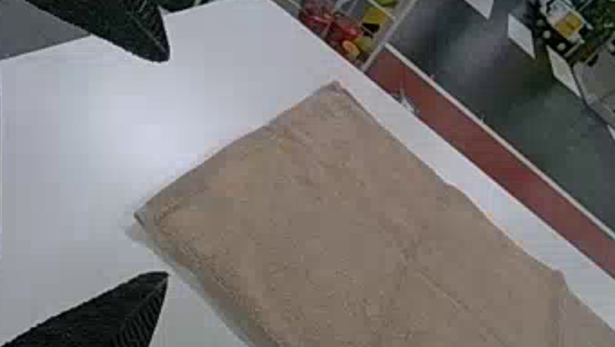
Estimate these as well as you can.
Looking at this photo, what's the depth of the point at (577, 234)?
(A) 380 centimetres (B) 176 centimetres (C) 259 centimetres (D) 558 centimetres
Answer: (C)
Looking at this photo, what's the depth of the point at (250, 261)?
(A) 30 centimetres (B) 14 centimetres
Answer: (A)
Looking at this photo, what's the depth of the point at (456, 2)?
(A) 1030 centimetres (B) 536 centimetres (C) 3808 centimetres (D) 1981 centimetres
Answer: (B)
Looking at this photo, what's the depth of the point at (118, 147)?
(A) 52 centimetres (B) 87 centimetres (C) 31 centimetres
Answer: (C)
